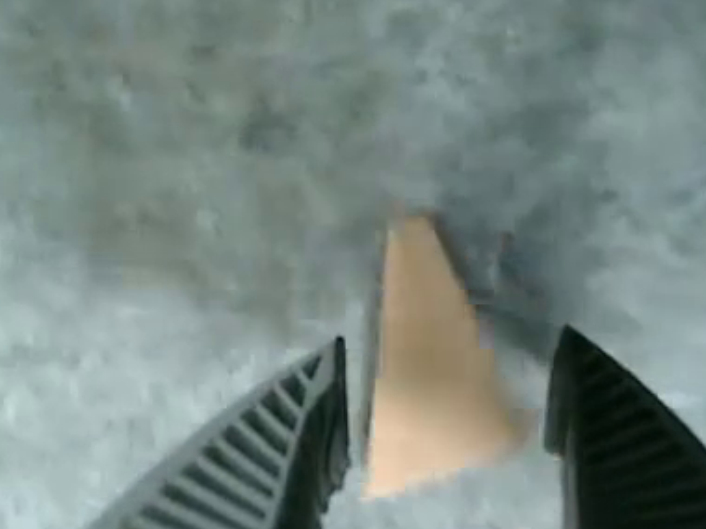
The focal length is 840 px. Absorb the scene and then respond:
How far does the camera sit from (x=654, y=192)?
0.114 meters

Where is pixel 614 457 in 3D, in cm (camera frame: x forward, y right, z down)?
(9.7, 3.1, 2.3)

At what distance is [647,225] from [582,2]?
0.106 feet

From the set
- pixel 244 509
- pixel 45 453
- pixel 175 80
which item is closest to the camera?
pixel 244 509

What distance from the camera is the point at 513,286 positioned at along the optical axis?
0.404 ft

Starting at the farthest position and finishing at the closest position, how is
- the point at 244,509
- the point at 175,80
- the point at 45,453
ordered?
the point at 45,453
the point at 175,80
the point at 244,509

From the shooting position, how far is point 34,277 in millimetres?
131

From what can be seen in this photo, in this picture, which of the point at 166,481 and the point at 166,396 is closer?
the point at 166,481

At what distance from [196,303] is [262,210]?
0.74 inches

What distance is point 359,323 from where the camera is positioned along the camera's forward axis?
0.426ft

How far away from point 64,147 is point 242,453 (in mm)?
52

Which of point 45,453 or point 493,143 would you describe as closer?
point 493,143

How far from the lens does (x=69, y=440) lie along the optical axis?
142mm

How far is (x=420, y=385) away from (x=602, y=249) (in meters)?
0.034

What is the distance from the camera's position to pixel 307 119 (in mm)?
117

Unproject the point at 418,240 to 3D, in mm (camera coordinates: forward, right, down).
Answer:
(123, 10, -4)

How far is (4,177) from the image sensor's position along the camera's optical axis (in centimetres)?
12.5

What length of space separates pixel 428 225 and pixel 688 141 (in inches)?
1.49

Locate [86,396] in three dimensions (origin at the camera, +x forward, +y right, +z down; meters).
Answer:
(0.138, -0.042, 0.021)

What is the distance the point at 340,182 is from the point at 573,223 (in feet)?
0.110

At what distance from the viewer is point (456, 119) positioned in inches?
4.48

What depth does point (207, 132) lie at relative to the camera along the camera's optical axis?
0.391 feet
